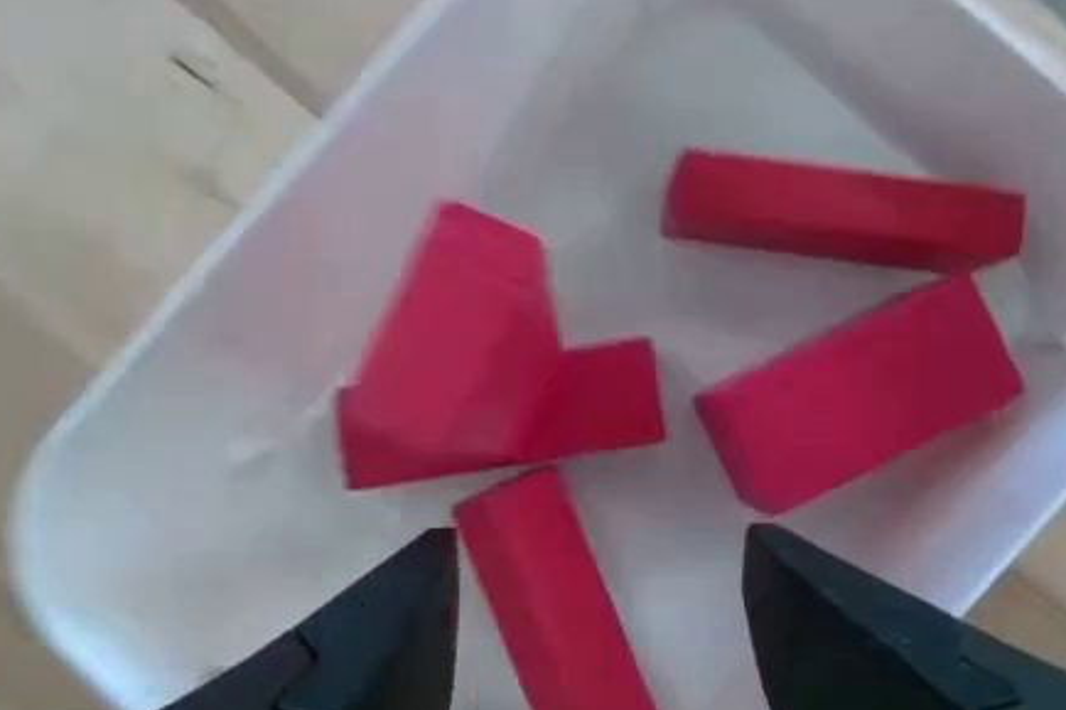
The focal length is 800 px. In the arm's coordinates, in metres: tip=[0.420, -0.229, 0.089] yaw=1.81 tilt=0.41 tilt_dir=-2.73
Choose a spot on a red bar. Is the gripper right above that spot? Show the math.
Red bar: pixel (745, 200)
Spot straight below the gripper: (602, 515)
Error right in the image ≈ 0.032 m
Error up in the image ≈ 0.071 m
Image right, in the arm's axes = (cos(yaw), sin(yaw)) = (cos(1.81), sin(1.81)) = (-0.237, 0.972)
Image up, in the arm's axes = (-sin(yaw), cos(yaw)) = (-0.972, -0.237)
Move = error right * image right + error up * image up = 0.032 * (-0.237, 0.972) + 0.071 * (-0.972, -0.237) = (-0.077, 0.014) m
Goal = tip + move = (0.420, -0.229) + (-0.077, 0.014) = (0.343, -0.215) m
Distance to move = sqrt((-0.077)^2 + 0.014^2) = 0.078 m
Lined up (within 0.02 m)? 0.078 >= 0.02, so no
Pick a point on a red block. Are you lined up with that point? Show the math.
Red block: pixel (521, 529)
Spot straight below the gripper: (602, 515)
Error right in the image ≈ -0.018 m
Error up in the image ≈ -0.002 m
Image right, in the arm's axes = (cos(yaw), sin(yaw)) = (cos(1.81), sin(1.81)) = (-0.237, 0.972)
Image up, in the arm's axes = (-sin(yaw), cos(yaw)) = (-0.972, -0.237)
Move = error right * image right + error up * image up = -0.018 * (-0.237, 0.972) + (-0.002) * (-0.972, -0.237) = (0.006, -0.017) m
Goal = tip + move = (0.420, -0.229) + (0.006, -0.017) = (0.426, -0.246) m
Distance to move = sqrt(0.006^2 + (-0.017)^2) = 0.018 m
Lined up (within 0.02 m)? 0.018 < 0.02, so yes
